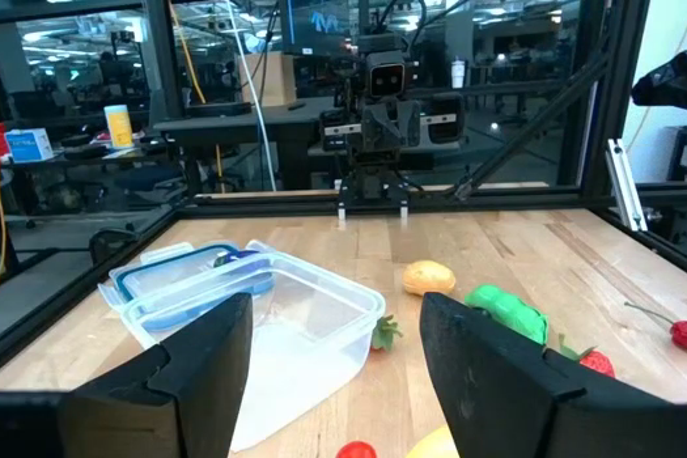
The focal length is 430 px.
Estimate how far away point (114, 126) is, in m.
2.096
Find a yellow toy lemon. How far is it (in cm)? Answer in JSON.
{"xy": [429, 276], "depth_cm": 45.0}
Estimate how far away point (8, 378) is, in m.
0.380
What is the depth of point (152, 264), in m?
0.578
